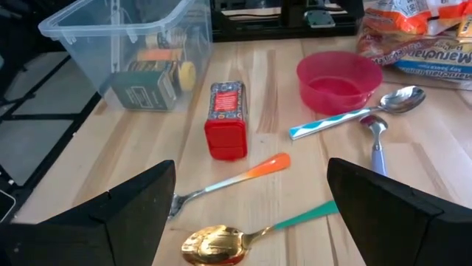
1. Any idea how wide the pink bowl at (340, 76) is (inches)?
Approximately 4.6 inches.
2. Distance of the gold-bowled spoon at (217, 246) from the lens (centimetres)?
Approximately 22.0 centimetres.
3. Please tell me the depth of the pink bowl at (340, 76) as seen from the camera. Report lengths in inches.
Approximately 15.8 inches.
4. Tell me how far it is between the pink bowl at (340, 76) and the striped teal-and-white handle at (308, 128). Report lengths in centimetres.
Approximately 14.2 centimetres.
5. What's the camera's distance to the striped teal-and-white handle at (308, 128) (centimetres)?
Approximately 32.3 centimetres.
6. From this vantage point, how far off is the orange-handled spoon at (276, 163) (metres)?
Approximately 0.299 metres.
